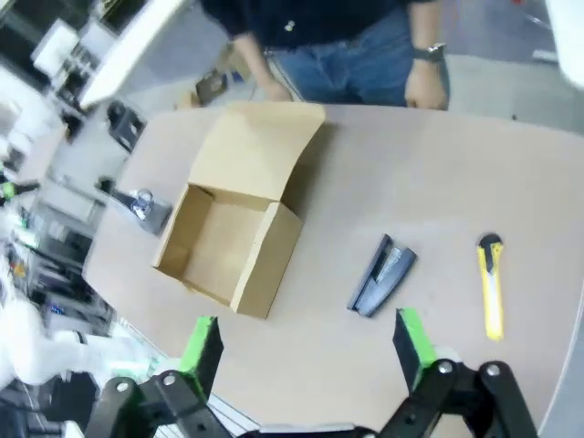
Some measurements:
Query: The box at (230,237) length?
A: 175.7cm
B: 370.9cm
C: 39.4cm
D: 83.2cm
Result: C
